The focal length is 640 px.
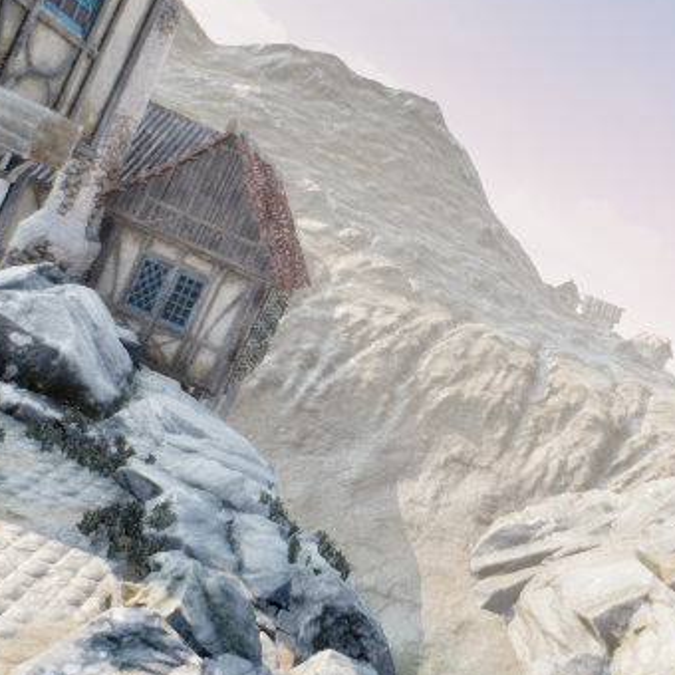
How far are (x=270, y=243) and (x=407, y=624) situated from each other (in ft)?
66.6

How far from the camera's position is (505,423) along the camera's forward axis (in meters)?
45.8

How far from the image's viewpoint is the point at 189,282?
15.7 meters

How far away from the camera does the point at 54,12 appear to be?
612 centimetres

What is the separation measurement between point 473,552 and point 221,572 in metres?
29.4

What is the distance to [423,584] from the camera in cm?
3139

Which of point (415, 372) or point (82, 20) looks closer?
point (82, 20)

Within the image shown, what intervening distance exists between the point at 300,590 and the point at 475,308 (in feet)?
202

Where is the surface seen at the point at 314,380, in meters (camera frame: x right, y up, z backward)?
(-1.28, -2.76, -43.71)

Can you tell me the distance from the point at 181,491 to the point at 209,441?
8.62 ft

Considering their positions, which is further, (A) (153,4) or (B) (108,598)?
(A) (153,4)

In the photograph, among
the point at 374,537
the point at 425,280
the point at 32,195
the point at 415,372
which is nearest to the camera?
the point at 32,195

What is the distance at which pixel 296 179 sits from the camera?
78.2 m

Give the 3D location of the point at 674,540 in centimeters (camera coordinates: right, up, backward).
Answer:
(1682, -1010, -3056)

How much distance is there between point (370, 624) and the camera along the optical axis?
8.41 m

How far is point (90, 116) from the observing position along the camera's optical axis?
7396mm

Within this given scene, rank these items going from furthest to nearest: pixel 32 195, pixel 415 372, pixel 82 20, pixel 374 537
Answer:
pixel 415 372, pixel 374 537, pixel 32 195, pixel 82 20

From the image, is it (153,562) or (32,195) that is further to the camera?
(32,195)

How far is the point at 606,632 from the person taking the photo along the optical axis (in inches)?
1062

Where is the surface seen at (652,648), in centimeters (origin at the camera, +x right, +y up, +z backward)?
(1291, -1262, -2546)

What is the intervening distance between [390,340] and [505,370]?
32.9 feet

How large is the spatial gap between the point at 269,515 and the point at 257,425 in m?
29.3

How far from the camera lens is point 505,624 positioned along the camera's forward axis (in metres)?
30.0
